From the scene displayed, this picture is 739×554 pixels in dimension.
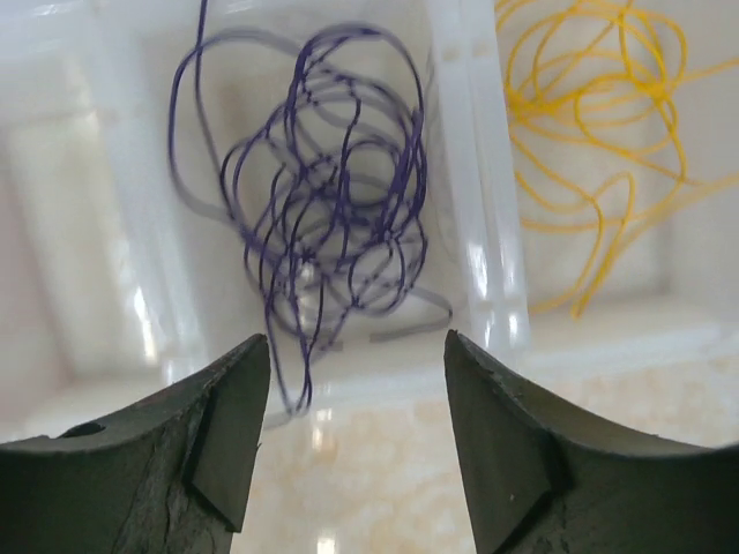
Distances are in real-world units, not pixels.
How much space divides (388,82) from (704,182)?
15.1 cm

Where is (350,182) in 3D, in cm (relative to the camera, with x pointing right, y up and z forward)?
(-0.9, 4.8, 22.4)

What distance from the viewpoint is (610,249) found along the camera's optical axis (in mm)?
236

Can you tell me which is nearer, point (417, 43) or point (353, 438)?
point (417, 43)

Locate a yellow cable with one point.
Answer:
(589, 139)

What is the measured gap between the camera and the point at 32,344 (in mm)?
235

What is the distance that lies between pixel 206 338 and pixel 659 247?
22.6 cm

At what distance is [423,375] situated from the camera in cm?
20.8

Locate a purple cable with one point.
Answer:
(335, 219)

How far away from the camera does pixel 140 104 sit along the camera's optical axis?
0.512ft

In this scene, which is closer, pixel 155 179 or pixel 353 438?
pixel 155 179

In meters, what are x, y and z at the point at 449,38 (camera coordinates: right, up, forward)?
(0.027, 0.080, 0.149)

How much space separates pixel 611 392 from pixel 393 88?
203 mm

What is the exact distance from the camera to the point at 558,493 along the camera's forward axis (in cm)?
6.6

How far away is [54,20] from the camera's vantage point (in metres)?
0.153

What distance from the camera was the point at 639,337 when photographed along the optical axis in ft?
0.671

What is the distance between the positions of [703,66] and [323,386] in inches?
8.41

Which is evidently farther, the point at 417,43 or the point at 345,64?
the point at 345,64

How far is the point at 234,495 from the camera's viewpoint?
0.352 ft
